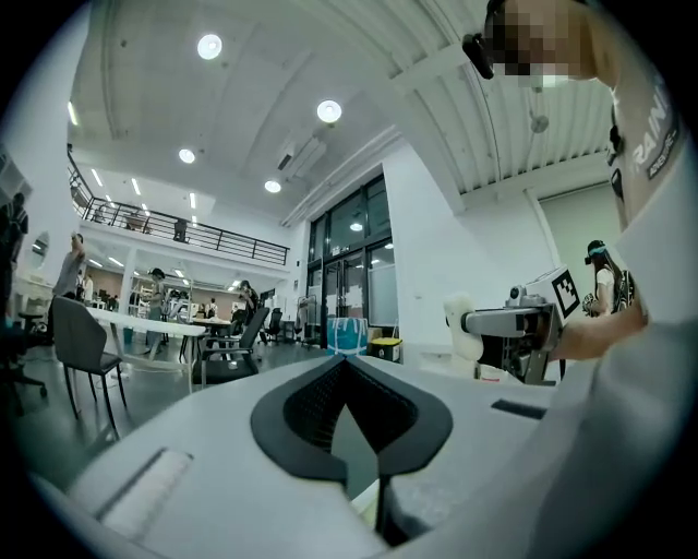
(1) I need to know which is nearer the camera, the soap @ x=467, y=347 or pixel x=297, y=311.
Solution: soap @ x=467, y=347
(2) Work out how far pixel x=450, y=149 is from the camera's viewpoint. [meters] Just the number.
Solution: 1.46
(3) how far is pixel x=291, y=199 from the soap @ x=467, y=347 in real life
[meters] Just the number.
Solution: 7.07
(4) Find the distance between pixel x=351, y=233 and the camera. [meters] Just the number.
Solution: 4.53
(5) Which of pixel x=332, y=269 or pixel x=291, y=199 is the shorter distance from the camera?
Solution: pixel x=332, y=269
